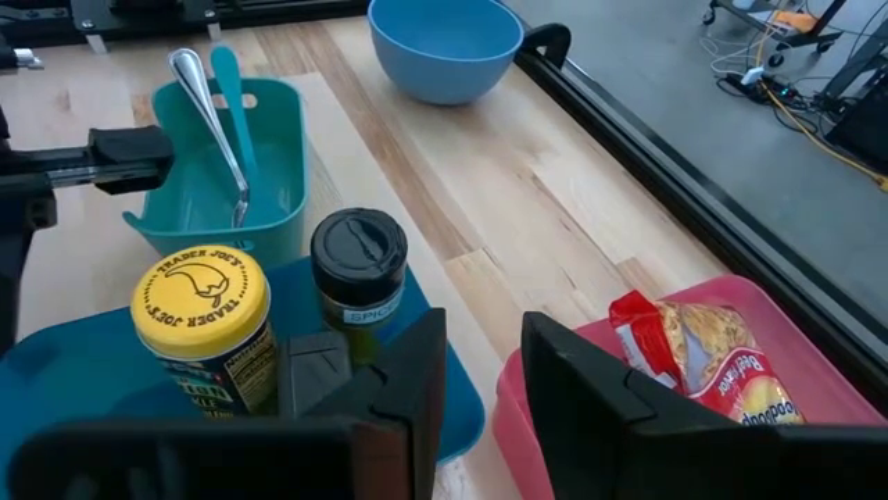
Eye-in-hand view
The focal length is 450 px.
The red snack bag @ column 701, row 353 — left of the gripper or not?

no

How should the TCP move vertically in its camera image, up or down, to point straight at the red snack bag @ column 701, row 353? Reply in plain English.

Down, as the camera sees it.

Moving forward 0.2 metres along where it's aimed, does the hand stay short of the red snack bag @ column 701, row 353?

no

